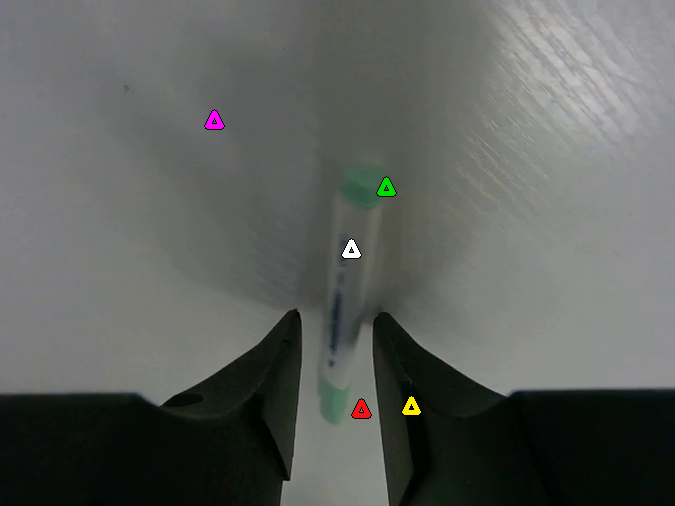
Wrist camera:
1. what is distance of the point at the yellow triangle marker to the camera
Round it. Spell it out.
eight centimetres
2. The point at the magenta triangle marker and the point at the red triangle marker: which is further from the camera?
the point at the red triangle marker
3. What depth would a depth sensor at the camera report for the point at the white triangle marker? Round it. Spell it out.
thirteen centimetres
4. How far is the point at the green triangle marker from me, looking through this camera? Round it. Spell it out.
twelve centimetres
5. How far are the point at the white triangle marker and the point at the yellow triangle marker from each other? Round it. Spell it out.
six centimetres
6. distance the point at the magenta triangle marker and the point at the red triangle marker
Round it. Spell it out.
fourteen centimetres
